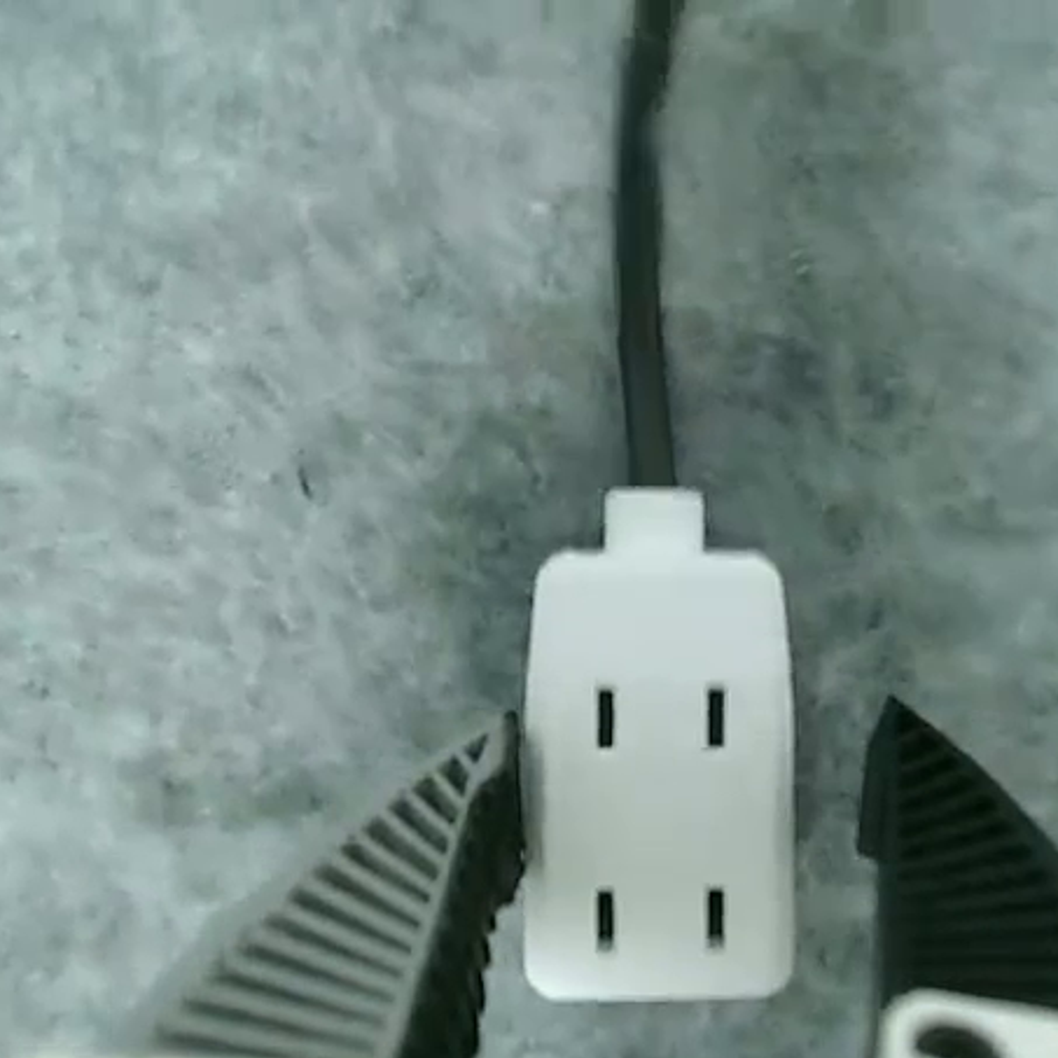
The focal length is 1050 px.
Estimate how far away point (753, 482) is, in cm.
13.1
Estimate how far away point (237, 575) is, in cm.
13.1
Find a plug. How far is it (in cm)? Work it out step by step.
Position in the image: (659, 757)
Edge pixels: (658, 489), (658, 998)
Size in pixels = 998 - 489 = 509 px
Physical size ~ 5.6 cm
Depth = focal length * physical size / size in pixels = 1050 * 5.6 / 509 = 11.6 cm
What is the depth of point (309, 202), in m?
0.126
